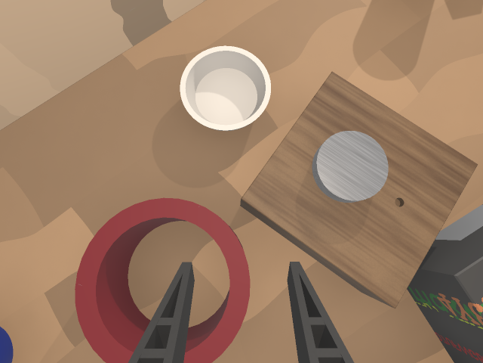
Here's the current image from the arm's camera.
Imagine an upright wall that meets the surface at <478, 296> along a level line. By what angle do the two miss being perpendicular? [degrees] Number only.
0
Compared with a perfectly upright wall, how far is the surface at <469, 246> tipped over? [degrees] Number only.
0
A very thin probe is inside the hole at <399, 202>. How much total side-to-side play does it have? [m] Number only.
0.006
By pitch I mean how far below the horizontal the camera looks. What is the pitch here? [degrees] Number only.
80
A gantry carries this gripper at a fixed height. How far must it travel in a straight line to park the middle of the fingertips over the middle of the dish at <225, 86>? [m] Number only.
0.125
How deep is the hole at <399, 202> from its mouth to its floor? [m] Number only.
0.004
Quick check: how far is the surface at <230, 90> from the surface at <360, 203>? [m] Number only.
0.131
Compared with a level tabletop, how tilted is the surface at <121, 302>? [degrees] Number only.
90
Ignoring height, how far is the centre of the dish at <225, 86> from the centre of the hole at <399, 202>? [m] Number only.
0.140
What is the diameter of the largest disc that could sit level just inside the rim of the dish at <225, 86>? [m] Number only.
0.060
